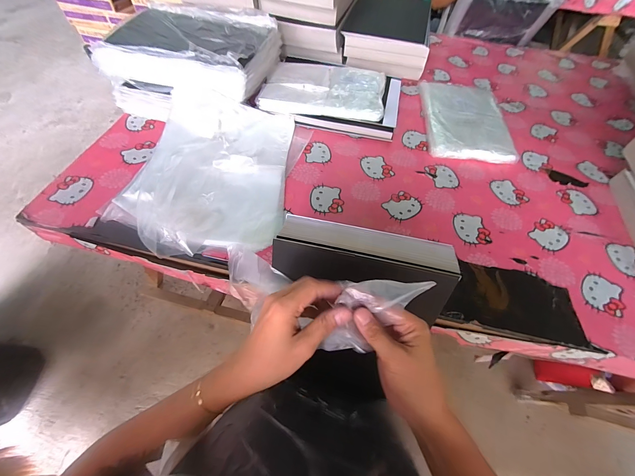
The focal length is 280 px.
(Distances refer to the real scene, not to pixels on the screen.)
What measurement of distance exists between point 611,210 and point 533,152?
224 millimetres

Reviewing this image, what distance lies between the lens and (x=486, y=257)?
0.568 metres

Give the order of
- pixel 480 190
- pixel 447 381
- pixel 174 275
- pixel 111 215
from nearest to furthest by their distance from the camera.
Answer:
1. pixel 111 215
2. pixel 174 275
3. pixel 480 190
4. pixel 447 381

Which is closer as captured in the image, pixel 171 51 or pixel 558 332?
pixel 558 332

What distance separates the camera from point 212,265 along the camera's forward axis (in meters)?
0.541

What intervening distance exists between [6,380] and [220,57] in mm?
1389

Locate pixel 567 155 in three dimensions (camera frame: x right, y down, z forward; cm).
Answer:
(69.0, -22.7, 76.8)

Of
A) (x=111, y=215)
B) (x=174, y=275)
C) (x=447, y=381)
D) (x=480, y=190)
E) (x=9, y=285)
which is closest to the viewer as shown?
(x=111, y=215)

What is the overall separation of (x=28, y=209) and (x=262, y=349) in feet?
2.145

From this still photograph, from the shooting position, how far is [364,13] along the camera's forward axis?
6.782 ft

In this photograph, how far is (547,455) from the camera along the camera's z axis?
1129 millimetres

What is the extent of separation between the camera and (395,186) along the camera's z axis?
665 millimetres

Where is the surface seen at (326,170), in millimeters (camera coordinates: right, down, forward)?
(22, -167, 687)

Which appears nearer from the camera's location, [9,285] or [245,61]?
[245,61]

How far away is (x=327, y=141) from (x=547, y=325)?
2.031ft

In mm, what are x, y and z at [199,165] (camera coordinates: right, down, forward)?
(-269, -166, 638)

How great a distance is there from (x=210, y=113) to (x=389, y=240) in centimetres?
56.5

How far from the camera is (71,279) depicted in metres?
1.457

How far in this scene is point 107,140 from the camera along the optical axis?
2.387 feet

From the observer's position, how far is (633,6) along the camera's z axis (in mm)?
1733

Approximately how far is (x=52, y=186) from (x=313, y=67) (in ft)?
2.436

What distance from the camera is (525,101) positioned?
0.914 metres

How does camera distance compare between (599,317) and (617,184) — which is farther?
(617,184)
